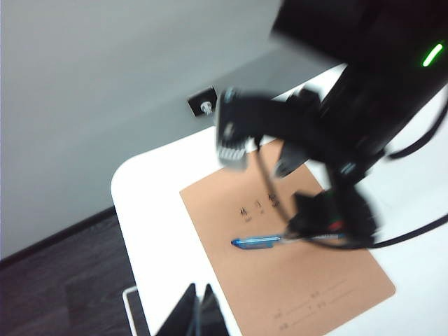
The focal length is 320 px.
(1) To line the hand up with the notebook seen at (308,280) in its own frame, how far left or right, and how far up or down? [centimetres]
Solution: 10.1 to the right and 22.1 down
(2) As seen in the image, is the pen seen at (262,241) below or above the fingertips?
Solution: above
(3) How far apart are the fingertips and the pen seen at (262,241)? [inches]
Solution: 12.7
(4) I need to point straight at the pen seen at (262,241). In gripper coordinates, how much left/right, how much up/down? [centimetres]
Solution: 4.9 to the right and 20.1 down
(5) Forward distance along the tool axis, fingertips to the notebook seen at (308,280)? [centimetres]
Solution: 20.4
